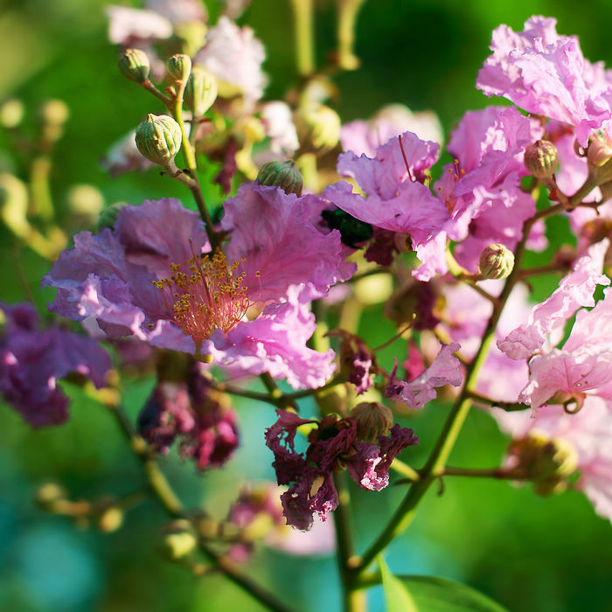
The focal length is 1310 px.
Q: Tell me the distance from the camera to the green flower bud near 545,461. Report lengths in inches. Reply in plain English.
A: The depth at the green flower bud near 545,461 is 9.3 inches.
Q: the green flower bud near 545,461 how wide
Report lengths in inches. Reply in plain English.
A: The estimated width of the green flower bud near 545,461 is 0.4 inches.
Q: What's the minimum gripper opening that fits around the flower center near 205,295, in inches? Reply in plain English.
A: The true width of the flower center near 205,295 is 0.6 inches.
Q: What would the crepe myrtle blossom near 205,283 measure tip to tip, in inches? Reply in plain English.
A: The maximum extent of the crepe myrtle blossom near 205,283 is roughly 1.9 inches.
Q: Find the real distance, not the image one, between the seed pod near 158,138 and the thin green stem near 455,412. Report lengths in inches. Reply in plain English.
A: From the seed pod near 158,138 to the thin green stem near 455,412 it is 2.6 inches.
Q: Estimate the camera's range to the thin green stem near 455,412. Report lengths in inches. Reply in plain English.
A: The z-distance from the camera to the thin green stem near 455,412 is 8.4 inches.
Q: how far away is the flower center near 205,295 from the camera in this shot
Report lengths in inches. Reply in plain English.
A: From the lens, the flower center near 205,295 is about 8.7 inches away.
